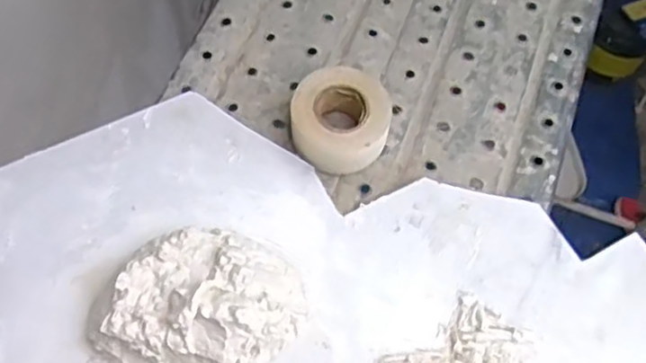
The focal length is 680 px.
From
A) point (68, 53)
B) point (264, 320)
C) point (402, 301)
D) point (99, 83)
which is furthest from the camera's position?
point (99, 83)

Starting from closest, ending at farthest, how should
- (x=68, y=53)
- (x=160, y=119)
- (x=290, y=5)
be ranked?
(x=160, y=119) → (x=290, y=5) → (x=68, y=53)

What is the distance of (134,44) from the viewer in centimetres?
234.9

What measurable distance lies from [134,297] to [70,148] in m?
0.20

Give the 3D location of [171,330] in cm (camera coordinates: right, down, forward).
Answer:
(-12.6, 12.3, 56.6)

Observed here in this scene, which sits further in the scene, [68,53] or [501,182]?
[68,53]

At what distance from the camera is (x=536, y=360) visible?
24.84 inches

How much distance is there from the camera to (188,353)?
1.930 feet

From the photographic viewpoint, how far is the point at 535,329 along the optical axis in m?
0.64

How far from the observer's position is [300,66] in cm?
79.8

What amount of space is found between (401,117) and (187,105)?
23.7cm

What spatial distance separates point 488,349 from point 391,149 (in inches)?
9.34

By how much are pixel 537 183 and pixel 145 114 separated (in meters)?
0.43

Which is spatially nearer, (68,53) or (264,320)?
(264,320)

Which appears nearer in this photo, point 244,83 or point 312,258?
point 312,258

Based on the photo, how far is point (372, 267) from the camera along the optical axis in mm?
666

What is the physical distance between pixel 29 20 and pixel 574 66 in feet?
4.44

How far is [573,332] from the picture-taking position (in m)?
0.65

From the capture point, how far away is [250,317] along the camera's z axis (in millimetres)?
575

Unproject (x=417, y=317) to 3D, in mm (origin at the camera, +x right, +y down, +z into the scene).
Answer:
(90, 129, 647)

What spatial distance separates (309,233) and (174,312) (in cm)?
16.6

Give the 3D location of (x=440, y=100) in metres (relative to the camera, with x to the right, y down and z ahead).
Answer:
(0.135, -0.093, 0.785)

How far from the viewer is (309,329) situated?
63.4cm
